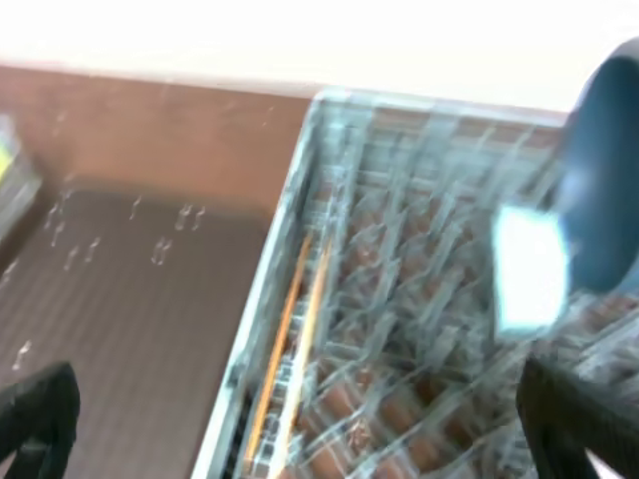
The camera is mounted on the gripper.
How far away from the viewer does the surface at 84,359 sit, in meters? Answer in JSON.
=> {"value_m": 0.407}
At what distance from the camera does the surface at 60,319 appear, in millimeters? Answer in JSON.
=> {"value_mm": 429}
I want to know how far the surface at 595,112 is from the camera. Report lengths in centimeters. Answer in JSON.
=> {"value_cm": 40.8}
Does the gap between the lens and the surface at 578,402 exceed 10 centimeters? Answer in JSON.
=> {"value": false}
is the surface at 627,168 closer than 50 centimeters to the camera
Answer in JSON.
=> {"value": true}
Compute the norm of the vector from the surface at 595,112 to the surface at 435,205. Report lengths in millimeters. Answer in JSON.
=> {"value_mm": 178}
